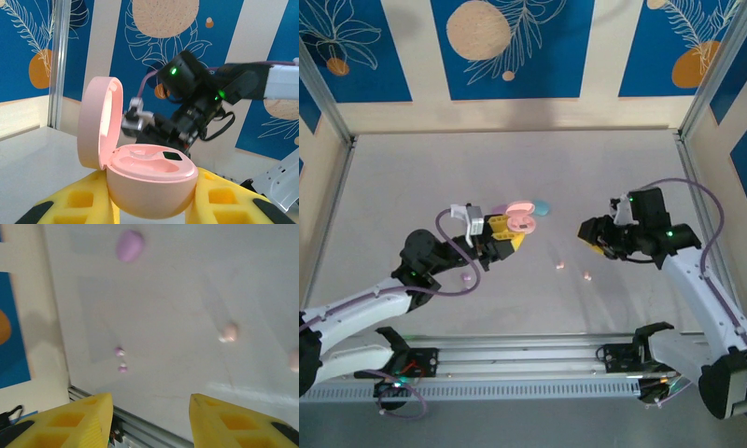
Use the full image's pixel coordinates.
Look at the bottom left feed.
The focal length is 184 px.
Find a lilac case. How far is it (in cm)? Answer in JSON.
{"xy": [129, 245], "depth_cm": 31.5}
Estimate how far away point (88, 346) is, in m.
0.565
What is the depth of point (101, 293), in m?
0.456
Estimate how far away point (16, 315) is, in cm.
68.3
